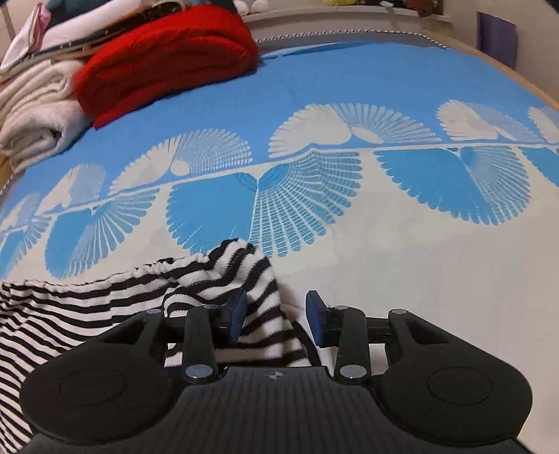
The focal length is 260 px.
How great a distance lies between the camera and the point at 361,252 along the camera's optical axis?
0.240m

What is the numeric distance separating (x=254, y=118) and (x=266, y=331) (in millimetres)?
403

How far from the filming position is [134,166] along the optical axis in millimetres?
437

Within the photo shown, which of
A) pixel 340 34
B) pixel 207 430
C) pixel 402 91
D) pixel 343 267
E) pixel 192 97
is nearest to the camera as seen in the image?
pixel 207 430

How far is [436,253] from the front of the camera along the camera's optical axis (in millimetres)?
222

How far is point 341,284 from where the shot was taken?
0.222 metres

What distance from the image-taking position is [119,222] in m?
0.339

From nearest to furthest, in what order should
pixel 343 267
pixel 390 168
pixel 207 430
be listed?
pixel 207 430, pixel 343 267, pixel 390 168

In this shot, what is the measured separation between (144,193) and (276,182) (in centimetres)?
21.3

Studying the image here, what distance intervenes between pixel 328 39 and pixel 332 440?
1.098 m

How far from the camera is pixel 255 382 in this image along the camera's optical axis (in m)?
0.053

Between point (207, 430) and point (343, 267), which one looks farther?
point (343, 267)

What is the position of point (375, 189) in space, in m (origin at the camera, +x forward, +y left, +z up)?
(0.290, -0.116, 0.053)

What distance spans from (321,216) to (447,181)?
17.4 cm

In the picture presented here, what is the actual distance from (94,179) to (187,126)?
23.4 centimetres

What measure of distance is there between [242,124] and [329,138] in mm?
170

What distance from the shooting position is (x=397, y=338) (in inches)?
2.77

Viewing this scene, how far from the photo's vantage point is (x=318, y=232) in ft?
0.865

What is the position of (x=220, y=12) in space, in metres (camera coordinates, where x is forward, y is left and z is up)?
(0.566, 0.171, 0.668)

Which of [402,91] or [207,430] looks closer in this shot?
[207,430]

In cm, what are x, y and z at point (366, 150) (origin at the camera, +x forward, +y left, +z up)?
(33.8, -12.4, 11.7)

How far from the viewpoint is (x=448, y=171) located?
287 millimetres

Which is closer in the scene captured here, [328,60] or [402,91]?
[402,91]
